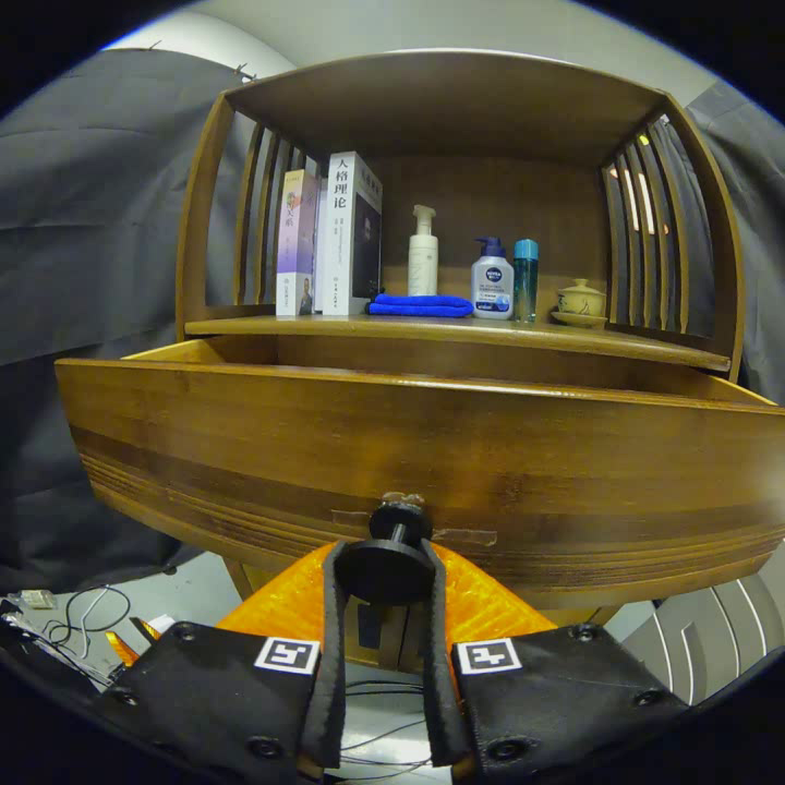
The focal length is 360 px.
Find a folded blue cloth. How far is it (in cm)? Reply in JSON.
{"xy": [419, 306], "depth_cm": 44.6}
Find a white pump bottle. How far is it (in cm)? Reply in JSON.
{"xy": [423, 253], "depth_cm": 47.5}
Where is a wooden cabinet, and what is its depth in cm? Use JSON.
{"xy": [198, 218], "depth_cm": 30.1}
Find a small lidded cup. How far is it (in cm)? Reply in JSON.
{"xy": [580, 300], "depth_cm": 45.0}
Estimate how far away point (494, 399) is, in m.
0.131
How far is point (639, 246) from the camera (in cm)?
36.5
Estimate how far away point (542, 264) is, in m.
0.532
